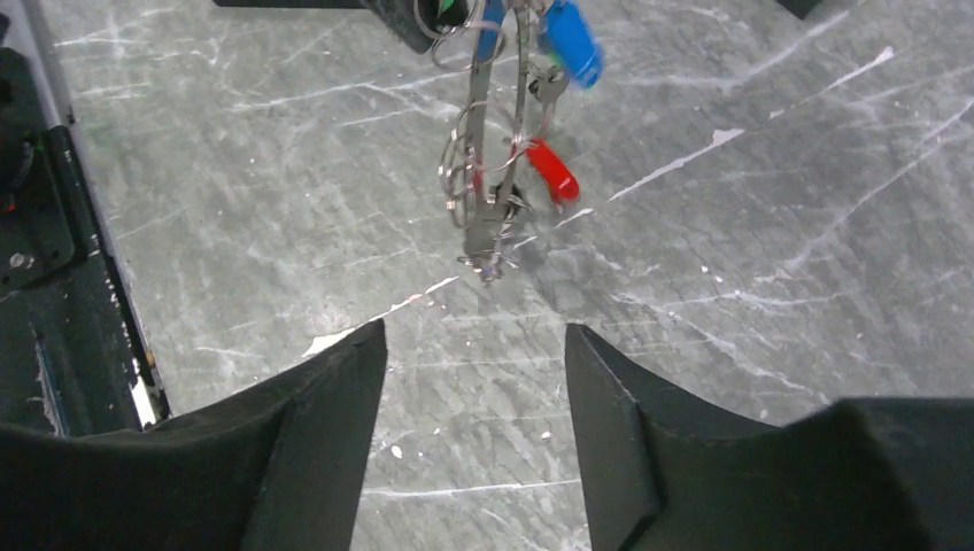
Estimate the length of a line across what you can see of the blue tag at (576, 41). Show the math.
Physical size ≈ 2.1 cm
Opposite edges: (555, 54), (591, 33)
Apparent size = √((591 − 555)² + (54 − 33)²) = 42 px
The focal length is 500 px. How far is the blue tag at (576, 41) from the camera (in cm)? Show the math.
Depth = focal length × physical size / apparent size = 500 × 2.1 / 42 = 25.0 cm
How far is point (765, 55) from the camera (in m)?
0.338
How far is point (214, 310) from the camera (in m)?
0.349
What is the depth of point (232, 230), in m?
0.358
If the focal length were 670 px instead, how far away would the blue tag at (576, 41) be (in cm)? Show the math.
Depth = focal length × physical size / apparent size = 670 × 2.1 / 42 = 33.5 cm
